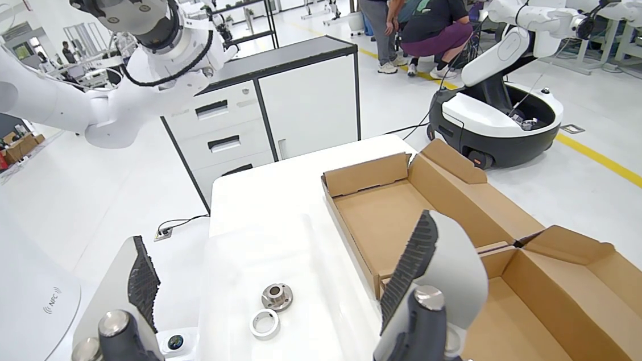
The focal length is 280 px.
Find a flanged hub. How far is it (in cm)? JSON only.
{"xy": [276, 294], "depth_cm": 48.7}
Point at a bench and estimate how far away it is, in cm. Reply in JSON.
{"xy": [278, 203], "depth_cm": 70.8}
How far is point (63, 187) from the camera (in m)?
2.731
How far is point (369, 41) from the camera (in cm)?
440.7
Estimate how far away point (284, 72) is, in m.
0.946
